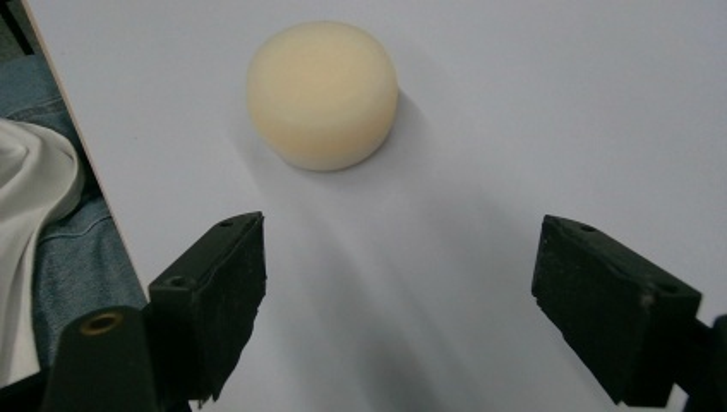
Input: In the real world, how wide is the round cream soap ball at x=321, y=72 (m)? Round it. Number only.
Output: 0.06
